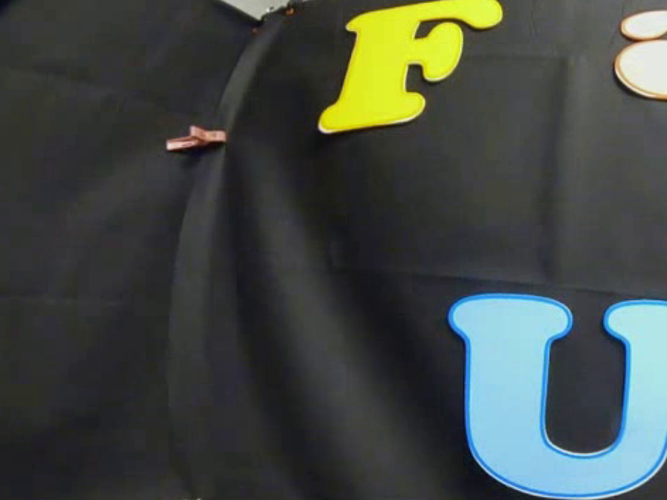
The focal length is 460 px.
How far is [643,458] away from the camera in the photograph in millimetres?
389

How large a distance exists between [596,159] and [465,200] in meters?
0.182

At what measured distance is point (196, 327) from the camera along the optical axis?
2.482 ft

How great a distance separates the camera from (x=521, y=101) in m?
0.568

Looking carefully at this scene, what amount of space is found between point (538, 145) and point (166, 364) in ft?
2.274

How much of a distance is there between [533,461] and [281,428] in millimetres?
396

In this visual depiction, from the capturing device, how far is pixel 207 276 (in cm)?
77.4

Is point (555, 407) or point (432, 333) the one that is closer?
point (555, 407)

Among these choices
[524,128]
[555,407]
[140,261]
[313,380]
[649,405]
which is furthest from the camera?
[140,261]

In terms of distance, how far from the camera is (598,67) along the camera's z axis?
1.717ft

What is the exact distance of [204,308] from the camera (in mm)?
763

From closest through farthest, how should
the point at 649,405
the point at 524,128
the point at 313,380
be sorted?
the point at 649,405
the point at 524,128
the point at 313,380

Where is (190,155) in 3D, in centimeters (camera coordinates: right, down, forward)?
(-27.8, -20.8, 80.6)

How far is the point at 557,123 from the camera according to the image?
1.747 ft

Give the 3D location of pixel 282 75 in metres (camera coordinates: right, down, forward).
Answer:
(-0.128, -0.378, 0.817)

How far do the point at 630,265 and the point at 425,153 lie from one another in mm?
327

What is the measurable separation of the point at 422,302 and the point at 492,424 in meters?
0.205

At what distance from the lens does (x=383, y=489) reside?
0.567m

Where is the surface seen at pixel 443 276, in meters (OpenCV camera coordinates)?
(0.144, 0.039, 0.577)

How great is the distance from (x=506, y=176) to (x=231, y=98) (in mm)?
572

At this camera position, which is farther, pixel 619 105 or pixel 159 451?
pixel 159 451

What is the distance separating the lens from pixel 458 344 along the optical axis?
1.807 feet

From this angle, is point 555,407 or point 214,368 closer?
point 555,407
